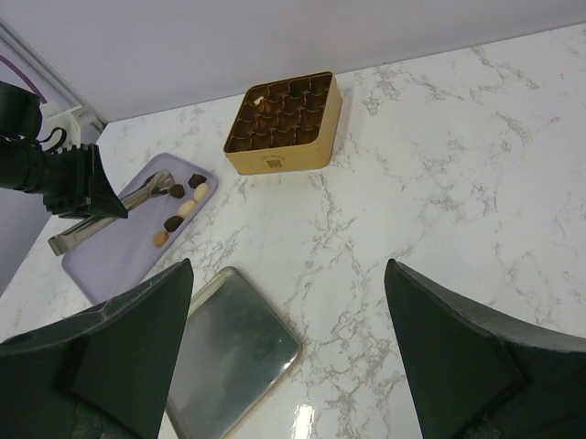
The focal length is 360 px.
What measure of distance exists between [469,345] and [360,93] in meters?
0.643

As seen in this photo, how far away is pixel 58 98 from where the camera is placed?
3.002 ft

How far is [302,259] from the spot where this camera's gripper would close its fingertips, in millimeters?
364

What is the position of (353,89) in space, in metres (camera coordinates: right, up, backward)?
(0.118, 0.249, -0.675)

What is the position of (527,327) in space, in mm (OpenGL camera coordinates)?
(53, -24, -79)

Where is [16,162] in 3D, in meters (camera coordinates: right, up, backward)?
(-0.328, 0.069, -0.423)

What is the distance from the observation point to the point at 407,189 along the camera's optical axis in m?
0.509

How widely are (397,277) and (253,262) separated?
422 millimetres

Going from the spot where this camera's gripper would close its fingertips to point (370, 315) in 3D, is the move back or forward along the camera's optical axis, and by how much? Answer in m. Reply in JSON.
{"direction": "forward", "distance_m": 0.283}

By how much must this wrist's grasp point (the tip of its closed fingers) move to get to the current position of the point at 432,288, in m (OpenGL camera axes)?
(0.045, 0.000, 0.040)

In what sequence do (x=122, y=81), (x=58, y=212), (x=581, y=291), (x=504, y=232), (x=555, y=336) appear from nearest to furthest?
(x=555, y=336)
(x=581, y=291)
(x=504, y=232)
(x=58, y=212)
(x=122, y=81)

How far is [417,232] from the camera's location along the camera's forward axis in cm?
46.8

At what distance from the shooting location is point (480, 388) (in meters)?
0.075

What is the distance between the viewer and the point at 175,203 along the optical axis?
67.7cm

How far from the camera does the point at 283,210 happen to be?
57.3cm

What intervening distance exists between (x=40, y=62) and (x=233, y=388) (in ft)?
2.960

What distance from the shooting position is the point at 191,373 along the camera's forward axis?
0.475 m

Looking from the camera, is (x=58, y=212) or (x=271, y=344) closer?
(x=271, y=344)

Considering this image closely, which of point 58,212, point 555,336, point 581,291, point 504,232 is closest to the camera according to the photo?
point 555,336

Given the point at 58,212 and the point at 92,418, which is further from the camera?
the point at 58,212

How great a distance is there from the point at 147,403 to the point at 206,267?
1.558 ft

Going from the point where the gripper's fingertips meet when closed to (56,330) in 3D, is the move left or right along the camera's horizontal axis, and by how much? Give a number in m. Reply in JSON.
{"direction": "left", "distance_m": 0.051}

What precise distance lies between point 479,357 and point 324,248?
43.2cm

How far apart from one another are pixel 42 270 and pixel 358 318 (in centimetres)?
66.0

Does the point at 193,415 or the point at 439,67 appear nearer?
the point at 193,415

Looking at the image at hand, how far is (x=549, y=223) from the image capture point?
41.3 cm

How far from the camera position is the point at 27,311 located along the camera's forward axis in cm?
67.5
